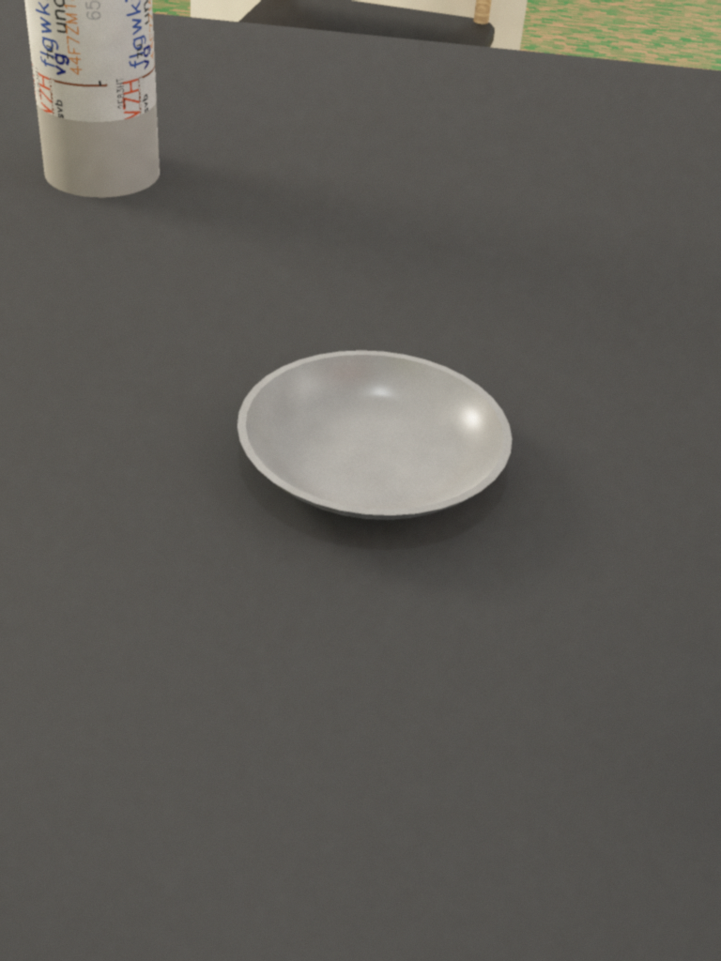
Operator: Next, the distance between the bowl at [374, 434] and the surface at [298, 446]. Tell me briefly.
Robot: 0.031 metres or so.
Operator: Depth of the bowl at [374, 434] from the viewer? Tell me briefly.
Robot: I'd say 0.446 metres.
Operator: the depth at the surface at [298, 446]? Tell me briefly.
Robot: Maybe 0.436 metres.
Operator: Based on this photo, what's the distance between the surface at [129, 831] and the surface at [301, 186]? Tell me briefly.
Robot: Approximately 0.402 metres.
